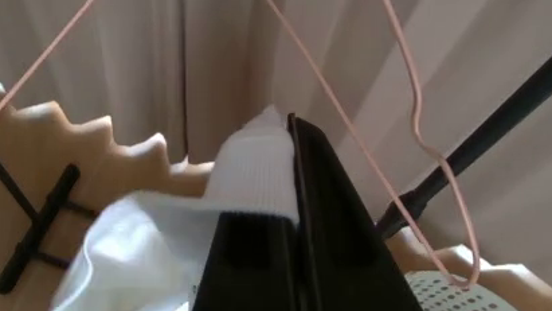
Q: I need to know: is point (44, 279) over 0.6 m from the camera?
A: Yes.
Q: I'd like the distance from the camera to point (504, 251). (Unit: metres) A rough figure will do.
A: Roughly 1.3 m.
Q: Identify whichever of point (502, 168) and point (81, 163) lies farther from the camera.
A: The farther one is point (81, 163).
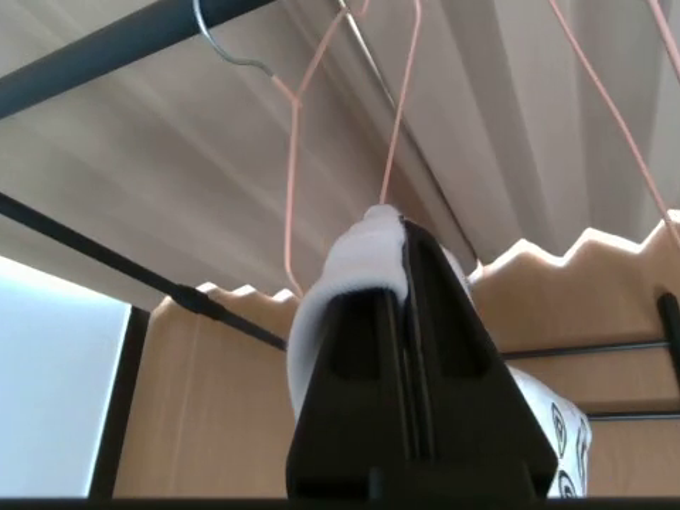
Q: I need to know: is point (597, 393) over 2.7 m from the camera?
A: No.
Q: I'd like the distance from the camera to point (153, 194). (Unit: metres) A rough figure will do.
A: Roughly 1.1 m.
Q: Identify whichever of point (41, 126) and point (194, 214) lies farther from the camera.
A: The farther one is point (194, 214).
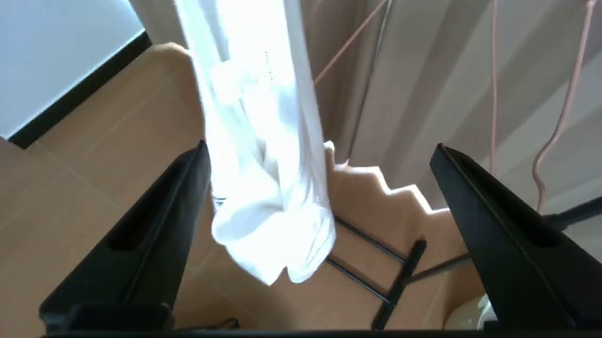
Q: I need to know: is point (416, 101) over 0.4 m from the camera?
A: Yes.
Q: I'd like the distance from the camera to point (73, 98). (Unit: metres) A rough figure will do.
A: Roughly 1.6 m.
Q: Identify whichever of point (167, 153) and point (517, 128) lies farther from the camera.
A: The farther one is point (167, 153).
